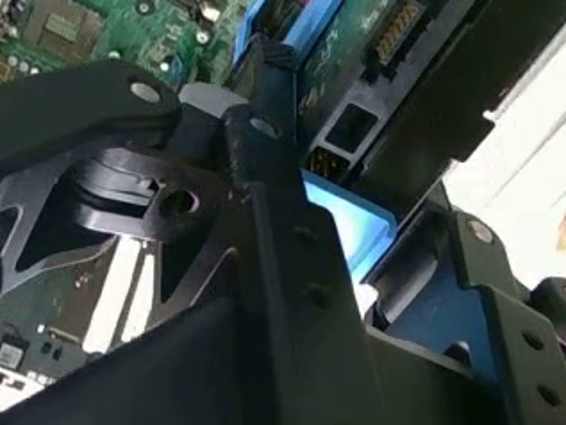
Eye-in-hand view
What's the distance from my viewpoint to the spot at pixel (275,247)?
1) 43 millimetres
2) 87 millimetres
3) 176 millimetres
2
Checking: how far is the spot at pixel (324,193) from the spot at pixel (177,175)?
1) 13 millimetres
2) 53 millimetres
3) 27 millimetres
3
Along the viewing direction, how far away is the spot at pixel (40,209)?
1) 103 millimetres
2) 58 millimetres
1
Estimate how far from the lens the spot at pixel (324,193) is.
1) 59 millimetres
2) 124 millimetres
2
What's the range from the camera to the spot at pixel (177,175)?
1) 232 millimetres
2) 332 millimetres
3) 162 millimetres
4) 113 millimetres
4
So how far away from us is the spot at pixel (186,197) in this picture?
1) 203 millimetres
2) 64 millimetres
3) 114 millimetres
3
